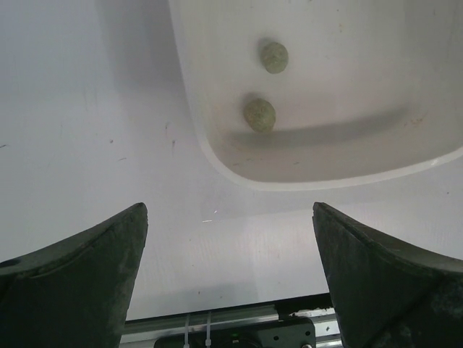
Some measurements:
Which side of the fingers is the white tub at pixel (367, 96) on, and how far over (centimeters)?
15.2 cm right

How far off is the white tub at pixel (367, 96) from whoever took this picture (centimeters)?
31.2 cm

